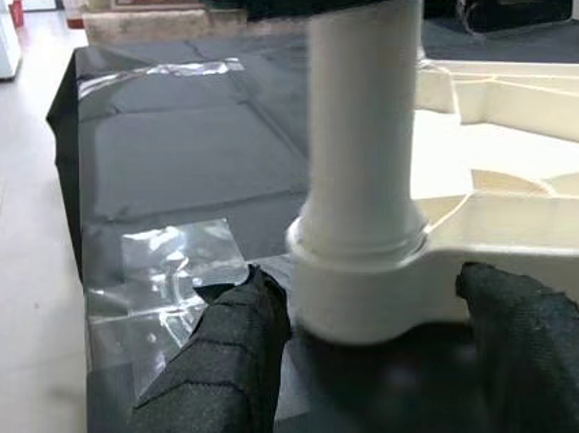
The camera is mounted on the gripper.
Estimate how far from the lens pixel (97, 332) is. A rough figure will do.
About 0.22 metres

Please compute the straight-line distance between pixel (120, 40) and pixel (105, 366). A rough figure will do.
About 1.06 metres

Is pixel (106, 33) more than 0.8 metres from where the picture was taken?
Yep

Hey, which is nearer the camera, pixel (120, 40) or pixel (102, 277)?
Pixel (102, 277)

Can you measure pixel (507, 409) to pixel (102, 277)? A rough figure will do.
About 0.22 metres

